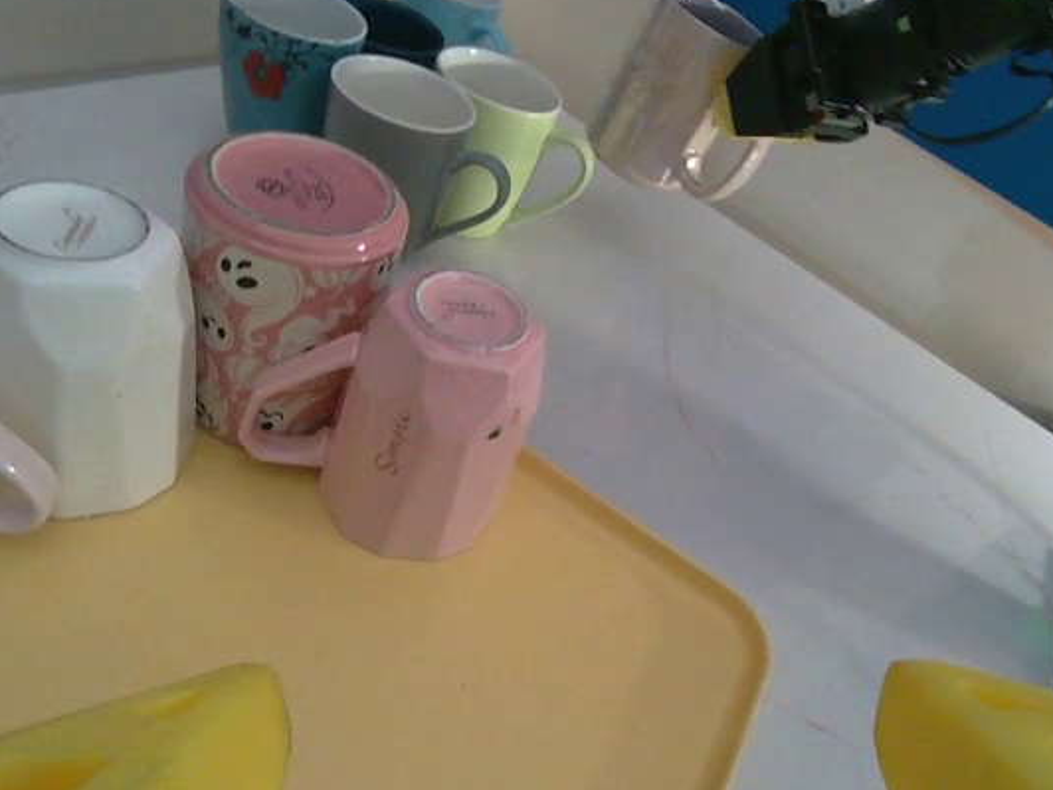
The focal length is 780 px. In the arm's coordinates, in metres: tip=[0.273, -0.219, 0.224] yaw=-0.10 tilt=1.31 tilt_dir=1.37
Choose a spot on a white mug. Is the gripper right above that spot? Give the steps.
White mug: at (68, 329)
Spot straight below the gripper: below the image
Error right in the image: about -0.134 m
Error up in the image: about 0.155 m
Image right, in the arm's axes = (cos(yaw), sin(yaw)) = (cos(-0.10), sin(-0.10)) = (0.995, -0.100)
Image up, in the arm's axes = (-sin(yaw), cos(yaw)) = (0.100, 0.995)
Move = error right * image right + error up * image up = -0.134 * (0.995, -0.100) + 0.155 * (0.100, 0.995) = (-0.118, 0.168) m
New position = tip + move = (0.273, -0.219) + (-0.118, 0.168) = (0.155, -0.051) m
Length of the move = sqrt((-0.118)^2 + 0.168^2) = 0.205 m
Lined up (within 0.02 m)? 0.205 >= 0.02, so no
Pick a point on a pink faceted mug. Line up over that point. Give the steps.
Pink faceted mug: at (420, 448)
Spot straight below the gripper: below the image
Error right in the image: about -0.016 m
Error up in the image: about 0.167 m
Image right, in the arm's axes = (cos(yaw), sin(yaw)) = (cos(-0.10), sin(-0.10)) = (0.995, -0.100)
Image up, in the arm's axes = (-sin(yaw), cos(yaw)) = (0.100, 0.995)
Move = error right * image right + error up * image up = -0.016 * (0.995, -0.100) + 0.167 * (0.100, 0.995) = (0.001, 0.168) m
New position = tip + move = (0.273, -0.219) + (0.001, 0.168) = (0.274, -0.051) m
Length of the move = sqrt(0.001^2 + 0.168^2) = 0.168 m
Lined up to begin with (within 0.02 m)? 0.168 >= 0.02, so no
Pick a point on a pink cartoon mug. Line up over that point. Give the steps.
Pink cartoon mug: at (293, 236)
Spot straight below the gripper: below the image
Error right in the image: about -0.079 m
Error up in the image: about 0.209 m
Image right, in the arm's axes = (cos(yaw), sin(yaw)) = (cos(-0.10), sin(-0.10)) = (0.995, -0.100)
Image up, in the arm's axes = (-sin(yaw), cos(yaw)) = (0.100, 0.995)
Move = error right * image right + error up * image up = -0.079 * (0.995, -0.100) + 0.209 * (0.100, 0.995) = (-0.058, 0.216) m
New position = tip + move = (0.273, -0.219) + (-0.058, 0.216) = (0.215, -0.003) m
Length of the move = sqrt((-0.058)^2 + 0.216^2) = 0.224 m
Lined up to begin with (within 0.02 m)? 0.224 >= 0.02, so no
